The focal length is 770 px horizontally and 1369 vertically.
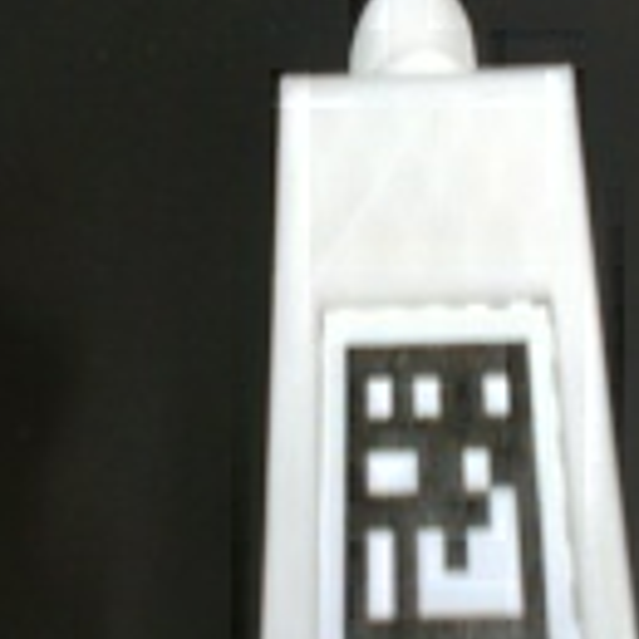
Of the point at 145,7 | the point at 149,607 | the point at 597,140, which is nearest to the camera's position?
the point at 149,607

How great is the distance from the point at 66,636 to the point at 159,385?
3.5cm

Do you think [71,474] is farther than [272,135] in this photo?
No

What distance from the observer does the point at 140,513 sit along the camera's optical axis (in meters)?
0.17

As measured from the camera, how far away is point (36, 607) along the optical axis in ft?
0.53

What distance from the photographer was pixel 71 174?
0.641 feet

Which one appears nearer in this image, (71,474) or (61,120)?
(71,474)

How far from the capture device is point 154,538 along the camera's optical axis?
6.46 inches

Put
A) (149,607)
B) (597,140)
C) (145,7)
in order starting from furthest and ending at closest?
(145,7)
(597,140)
(149,607)

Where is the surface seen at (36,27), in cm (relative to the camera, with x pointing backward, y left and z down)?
(-21.2, 7.2, -4.2)

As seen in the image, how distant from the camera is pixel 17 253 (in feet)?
0.62

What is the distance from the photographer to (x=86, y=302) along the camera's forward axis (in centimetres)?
18.4

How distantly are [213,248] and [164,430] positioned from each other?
28 mm

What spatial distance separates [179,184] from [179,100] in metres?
0.01

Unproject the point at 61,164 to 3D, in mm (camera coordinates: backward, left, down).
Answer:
(-197, 62, -21)

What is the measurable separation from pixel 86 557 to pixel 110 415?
0.02 metres

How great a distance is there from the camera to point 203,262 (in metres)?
0.18

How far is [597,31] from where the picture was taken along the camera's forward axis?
0.20 metres

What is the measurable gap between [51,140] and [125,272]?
0.03 m

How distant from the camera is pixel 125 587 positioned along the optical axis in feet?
0.53

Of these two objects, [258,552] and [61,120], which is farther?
[61,120]

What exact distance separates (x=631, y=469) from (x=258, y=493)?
0.260 feet

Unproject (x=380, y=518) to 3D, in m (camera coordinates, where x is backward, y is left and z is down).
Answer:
(-0.079, -0.006, 0.011)
